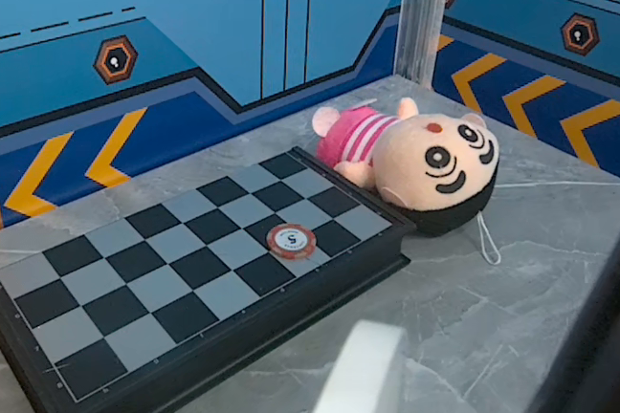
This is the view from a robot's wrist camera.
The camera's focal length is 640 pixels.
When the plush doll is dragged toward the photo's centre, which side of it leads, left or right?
left
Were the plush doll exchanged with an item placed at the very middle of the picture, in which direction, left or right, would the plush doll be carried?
left
